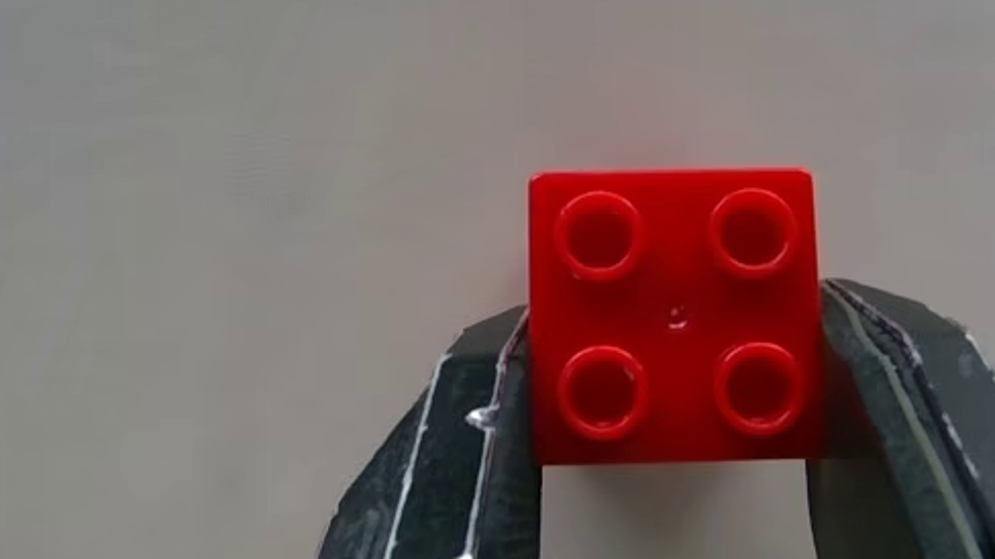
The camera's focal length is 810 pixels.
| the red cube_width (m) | 0.030 |
